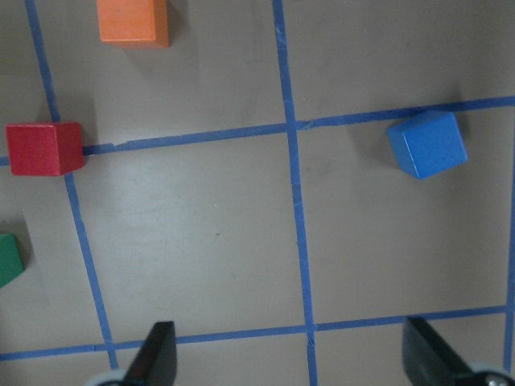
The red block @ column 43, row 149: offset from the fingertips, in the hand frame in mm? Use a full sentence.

In the tool frame, the red block @ column 43, row 149 is offset from the fingertips by 217 mm to the left, 77 mm up and 204 mm forward.

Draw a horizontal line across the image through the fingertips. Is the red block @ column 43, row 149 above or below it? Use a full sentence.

In the image, the red block @ column 43, row 149 is above the fingertips.

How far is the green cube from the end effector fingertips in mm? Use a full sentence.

Right now, the green cube is 390 mm from the gripper tips.

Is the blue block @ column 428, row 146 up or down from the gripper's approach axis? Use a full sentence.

To aim directly at the blue block @ column 428, row 146, the end effector must shift, in its own frame, up.

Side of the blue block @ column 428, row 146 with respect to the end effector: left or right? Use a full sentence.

In the photo, the blue block @ column 428, row 146 is found to the right of the gripper.

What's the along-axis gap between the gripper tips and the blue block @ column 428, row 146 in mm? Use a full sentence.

The axial distance from the jaws to the blue block @ column 428, row 146 is 197 mm.

